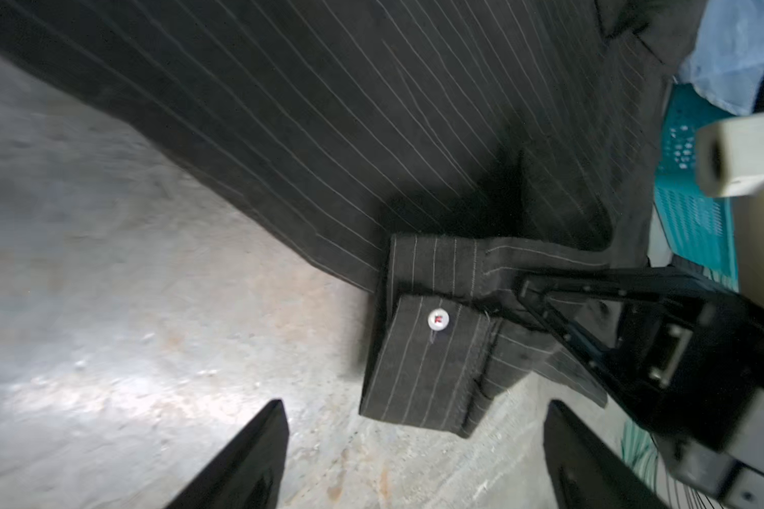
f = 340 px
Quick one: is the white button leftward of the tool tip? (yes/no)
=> no
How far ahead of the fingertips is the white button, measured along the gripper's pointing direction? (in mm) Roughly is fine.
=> 81
